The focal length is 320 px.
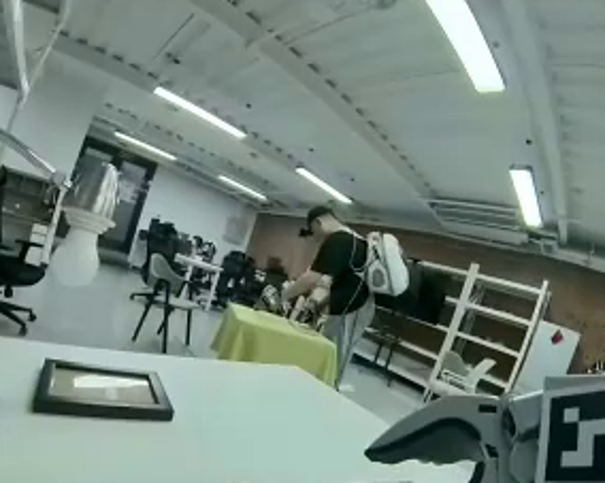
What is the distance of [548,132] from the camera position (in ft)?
6.877

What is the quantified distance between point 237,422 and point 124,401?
0.141 m

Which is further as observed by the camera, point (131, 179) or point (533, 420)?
point (131, 179)

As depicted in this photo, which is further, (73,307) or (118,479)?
(73,307)

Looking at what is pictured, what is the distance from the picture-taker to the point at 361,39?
2.398 m

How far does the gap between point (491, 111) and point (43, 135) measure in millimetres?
5158

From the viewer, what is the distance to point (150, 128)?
5.009 m

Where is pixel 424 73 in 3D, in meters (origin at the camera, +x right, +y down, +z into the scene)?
(0.954, -1.401, 2.494)

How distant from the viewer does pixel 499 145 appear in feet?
9.540

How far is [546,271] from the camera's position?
3850 millimetres

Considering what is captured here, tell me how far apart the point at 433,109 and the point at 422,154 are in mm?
914

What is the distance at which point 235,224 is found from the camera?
5.528 meters

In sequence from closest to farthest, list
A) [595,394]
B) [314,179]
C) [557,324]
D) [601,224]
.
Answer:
[595,394], [601,224], [557,324], [314,179]

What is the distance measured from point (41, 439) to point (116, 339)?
2.649 metres

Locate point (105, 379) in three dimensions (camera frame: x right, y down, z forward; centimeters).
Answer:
(-24.2, 15.5, 32.9)

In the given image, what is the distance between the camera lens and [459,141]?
318.4 cm

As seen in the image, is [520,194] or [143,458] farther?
[520,194]

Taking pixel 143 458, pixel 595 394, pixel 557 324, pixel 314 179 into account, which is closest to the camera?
pixel 595 394

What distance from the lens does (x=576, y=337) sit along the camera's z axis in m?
2.955

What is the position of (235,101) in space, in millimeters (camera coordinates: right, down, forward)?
(-811, -1743, 3962)

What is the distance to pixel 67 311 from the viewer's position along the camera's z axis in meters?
2.635

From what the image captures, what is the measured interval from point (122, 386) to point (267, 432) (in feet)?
0.620

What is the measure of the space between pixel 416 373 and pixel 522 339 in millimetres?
1555
